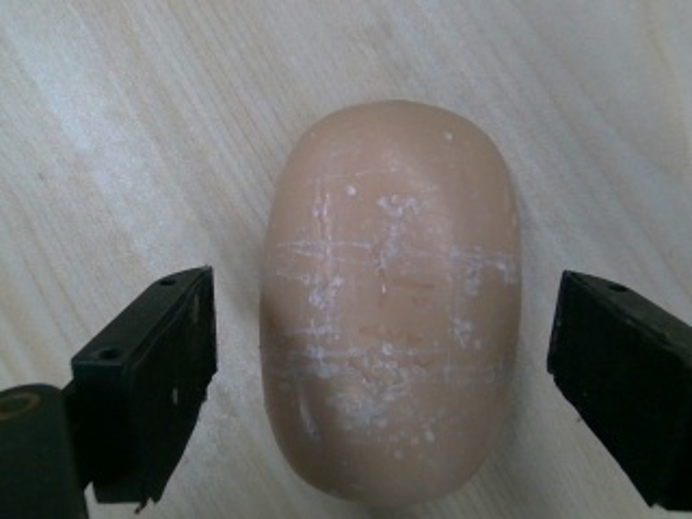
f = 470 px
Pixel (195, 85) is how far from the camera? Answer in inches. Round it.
5 inches
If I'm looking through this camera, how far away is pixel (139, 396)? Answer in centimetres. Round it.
6 centimetres
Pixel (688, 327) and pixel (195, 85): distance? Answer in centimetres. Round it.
12 centimetres
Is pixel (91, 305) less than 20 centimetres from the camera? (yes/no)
yes
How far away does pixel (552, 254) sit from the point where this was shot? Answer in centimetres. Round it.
12 centimetres
